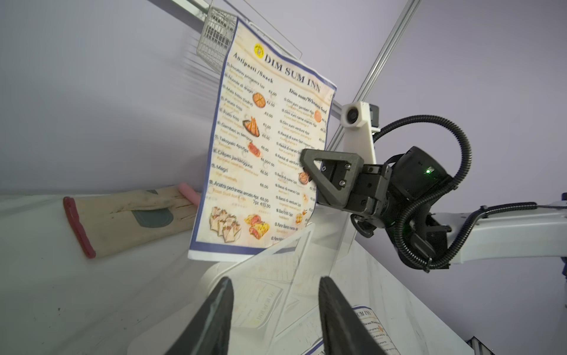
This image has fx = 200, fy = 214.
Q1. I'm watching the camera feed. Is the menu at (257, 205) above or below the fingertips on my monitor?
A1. Above.

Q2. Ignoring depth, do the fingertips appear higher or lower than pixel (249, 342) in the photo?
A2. Higher.

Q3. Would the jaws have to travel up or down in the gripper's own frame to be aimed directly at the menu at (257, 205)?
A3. Down.

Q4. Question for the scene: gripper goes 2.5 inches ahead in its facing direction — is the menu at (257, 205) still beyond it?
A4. Yes.

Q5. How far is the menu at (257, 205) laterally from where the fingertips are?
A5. 21 millimetres left.

